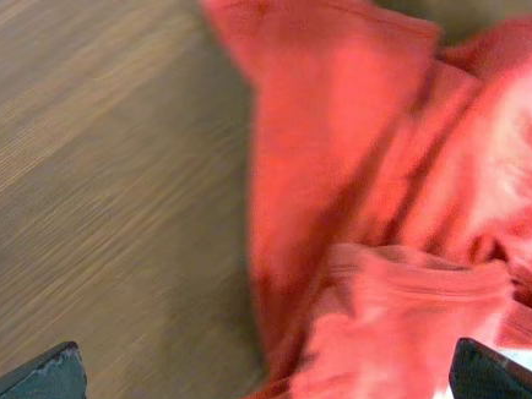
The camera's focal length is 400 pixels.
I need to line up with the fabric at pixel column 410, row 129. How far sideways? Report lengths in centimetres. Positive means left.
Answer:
-10.8
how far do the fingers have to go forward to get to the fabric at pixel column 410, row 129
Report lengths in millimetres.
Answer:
239
